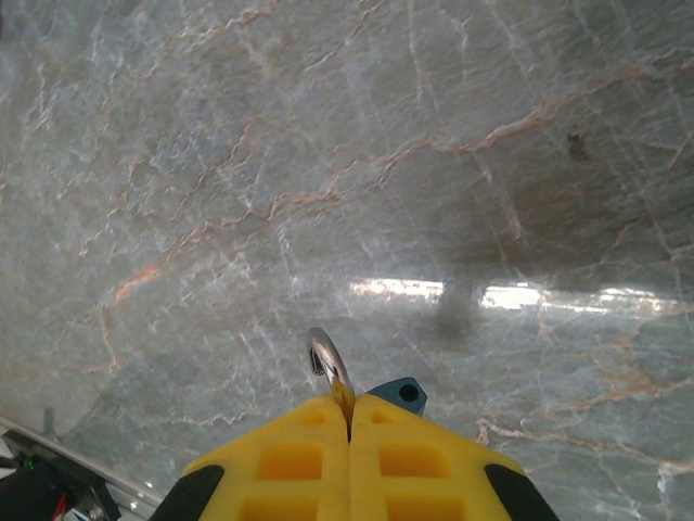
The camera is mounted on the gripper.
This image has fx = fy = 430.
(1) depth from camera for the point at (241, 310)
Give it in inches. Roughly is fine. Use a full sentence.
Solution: The point at (241, 310) sits 7 inches from the camera.
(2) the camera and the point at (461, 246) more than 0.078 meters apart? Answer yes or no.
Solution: Yes
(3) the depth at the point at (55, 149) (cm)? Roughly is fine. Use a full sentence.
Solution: The point at (55, 149) sits 20 centimeters from the camera.
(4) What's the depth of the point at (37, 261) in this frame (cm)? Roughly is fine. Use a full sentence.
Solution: The point at (37, 261) sits 26 centimeters from the camera.
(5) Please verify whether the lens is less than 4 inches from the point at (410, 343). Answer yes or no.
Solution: No
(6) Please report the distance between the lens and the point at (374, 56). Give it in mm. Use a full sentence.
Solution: In this image, the depth of the point at (374, 56) is roughly 107 millimeters.
